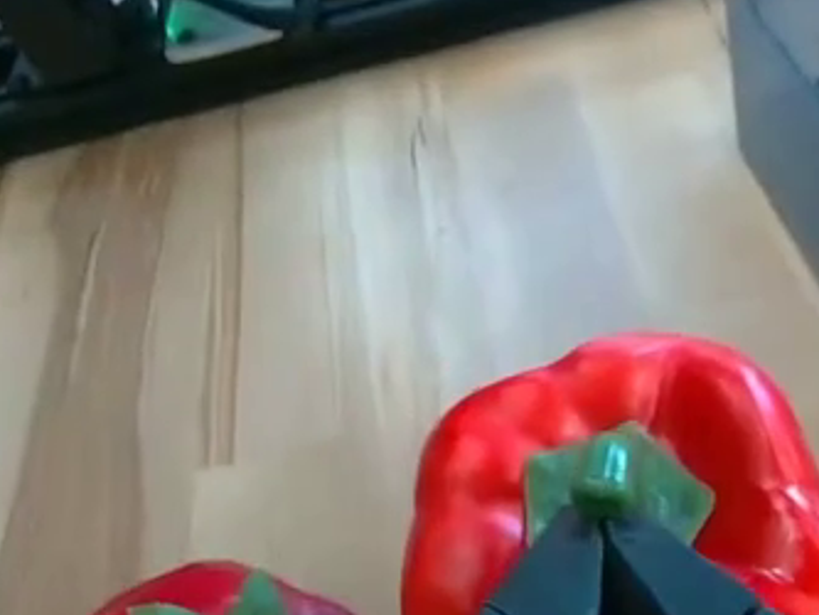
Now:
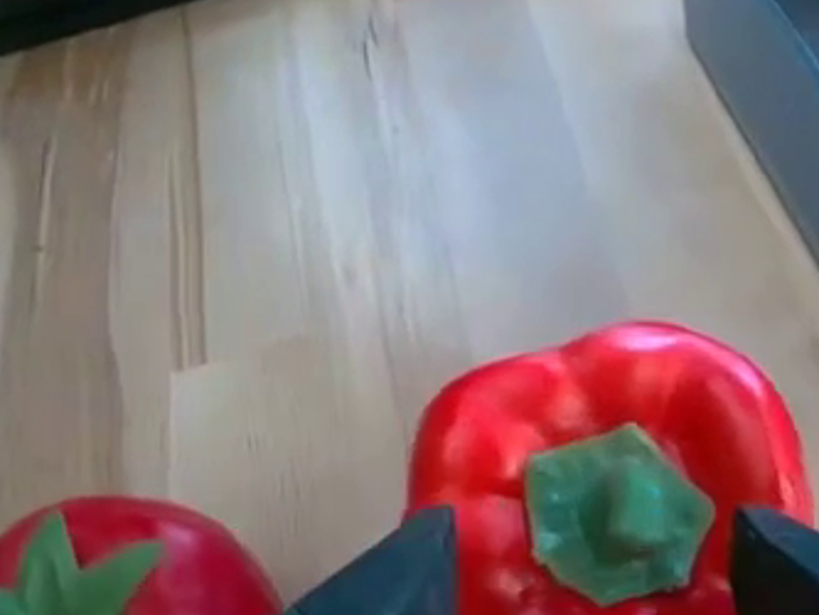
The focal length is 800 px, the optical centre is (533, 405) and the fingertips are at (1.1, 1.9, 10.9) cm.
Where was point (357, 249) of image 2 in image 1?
[395, 352]
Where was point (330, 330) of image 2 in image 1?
[362, 436]
